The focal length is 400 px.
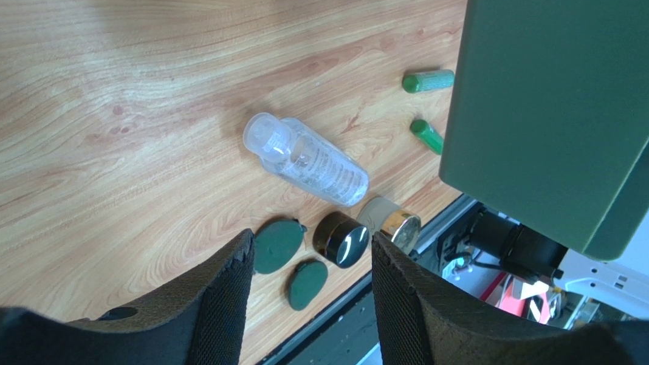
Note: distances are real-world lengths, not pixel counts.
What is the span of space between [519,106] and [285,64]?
182 millimetres

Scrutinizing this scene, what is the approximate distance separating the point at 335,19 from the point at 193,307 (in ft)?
0.848

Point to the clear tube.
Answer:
(307,158)

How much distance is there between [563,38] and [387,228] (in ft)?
0.981

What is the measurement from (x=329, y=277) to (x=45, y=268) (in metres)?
0.265

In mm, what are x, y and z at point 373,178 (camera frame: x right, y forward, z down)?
(50, 406, -4)

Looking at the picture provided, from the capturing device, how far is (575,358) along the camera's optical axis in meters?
0.038

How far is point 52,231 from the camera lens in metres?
0.203

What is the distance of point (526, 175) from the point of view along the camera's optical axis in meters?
0.133

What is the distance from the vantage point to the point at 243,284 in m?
0.121

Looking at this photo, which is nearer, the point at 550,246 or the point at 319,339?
the point at 319,339

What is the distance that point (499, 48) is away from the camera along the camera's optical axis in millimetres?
119

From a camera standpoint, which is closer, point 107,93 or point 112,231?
point 107,93

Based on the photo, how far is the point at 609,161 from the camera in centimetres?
11.2

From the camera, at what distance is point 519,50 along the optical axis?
0.115 meters

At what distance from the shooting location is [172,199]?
0.248 m

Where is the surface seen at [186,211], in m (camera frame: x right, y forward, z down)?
(-0.092, 0.258, 0.019)

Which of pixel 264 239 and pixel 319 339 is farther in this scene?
pixel 319 339
